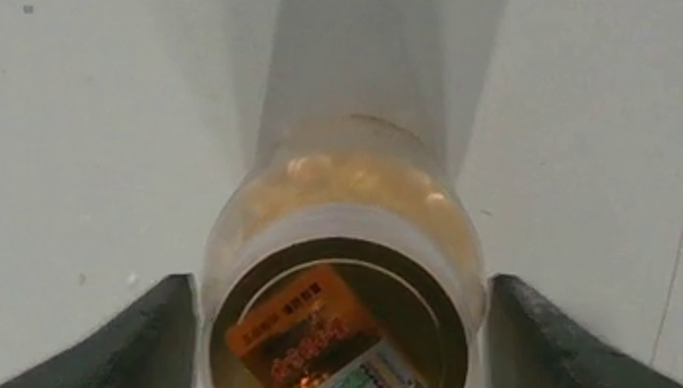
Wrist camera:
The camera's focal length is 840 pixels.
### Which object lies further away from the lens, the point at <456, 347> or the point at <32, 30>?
The point at <32, 30>.

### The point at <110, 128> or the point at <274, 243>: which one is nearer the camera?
The point at <274, 243>.

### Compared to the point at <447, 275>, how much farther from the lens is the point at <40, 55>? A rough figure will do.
8 cm.

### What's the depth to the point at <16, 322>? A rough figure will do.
23 cm.

